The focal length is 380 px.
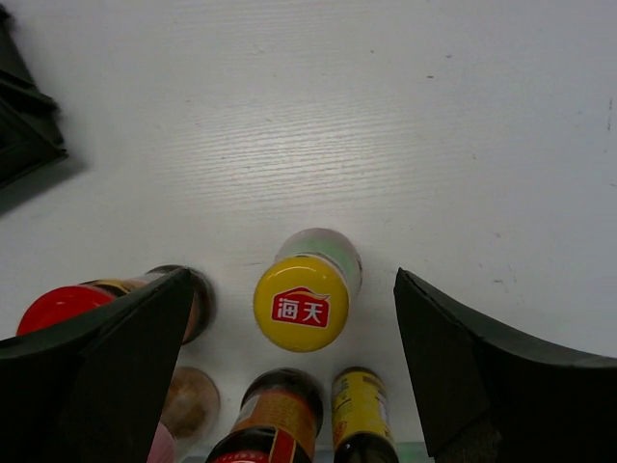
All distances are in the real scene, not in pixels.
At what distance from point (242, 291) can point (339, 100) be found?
178 mm

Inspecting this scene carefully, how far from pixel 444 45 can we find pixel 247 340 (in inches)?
11.49

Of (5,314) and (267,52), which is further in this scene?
(5,314)

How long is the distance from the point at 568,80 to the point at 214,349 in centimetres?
36.2

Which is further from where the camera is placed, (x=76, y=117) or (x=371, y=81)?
(x=76, y=117)

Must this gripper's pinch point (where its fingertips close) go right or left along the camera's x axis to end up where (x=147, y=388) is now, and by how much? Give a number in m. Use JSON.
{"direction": "left", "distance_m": 0.041}

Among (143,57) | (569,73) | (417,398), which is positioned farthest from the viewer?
(143,57)

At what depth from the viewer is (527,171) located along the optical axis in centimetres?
30.0

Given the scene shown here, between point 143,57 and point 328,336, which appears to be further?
point 143,57

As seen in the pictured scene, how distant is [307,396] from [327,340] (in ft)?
0.59

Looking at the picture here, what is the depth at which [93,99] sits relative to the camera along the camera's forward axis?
0.33 meters

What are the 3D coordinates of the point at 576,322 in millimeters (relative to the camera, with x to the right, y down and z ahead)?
(215, 68, 300)

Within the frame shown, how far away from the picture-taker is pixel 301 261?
0.12 meters

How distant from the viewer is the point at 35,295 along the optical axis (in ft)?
1.09

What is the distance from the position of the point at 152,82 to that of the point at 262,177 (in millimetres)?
127

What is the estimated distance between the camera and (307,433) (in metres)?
0.23

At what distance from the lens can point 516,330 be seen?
3.45 inches

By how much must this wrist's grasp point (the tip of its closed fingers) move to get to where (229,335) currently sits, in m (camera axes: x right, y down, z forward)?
(-0.061, 0.067, 0.172)

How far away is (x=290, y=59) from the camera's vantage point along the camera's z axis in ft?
1.03

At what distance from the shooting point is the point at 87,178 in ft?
1.08

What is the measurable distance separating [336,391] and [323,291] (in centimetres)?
18.9

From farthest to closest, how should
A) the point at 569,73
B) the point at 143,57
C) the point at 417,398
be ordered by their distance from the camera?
the point at 143,57 > the point at 569,73 > the point at 417,398

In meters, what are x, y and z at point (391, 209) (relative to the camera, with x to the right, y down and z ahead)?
(0.068, -0.023, 0.309)

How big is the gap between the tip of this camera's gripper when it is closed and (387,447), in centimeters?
12.8

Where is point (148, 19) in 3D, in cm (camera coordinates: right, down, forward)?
(-13.8, -18.7, 32.1)

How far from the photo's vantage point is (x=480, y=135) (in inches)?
11.89

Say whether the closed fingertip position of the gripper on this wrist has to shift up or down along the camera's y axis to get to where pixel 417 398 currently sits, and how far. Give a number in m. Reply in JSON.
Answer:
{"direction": "down", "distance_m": 0.036}
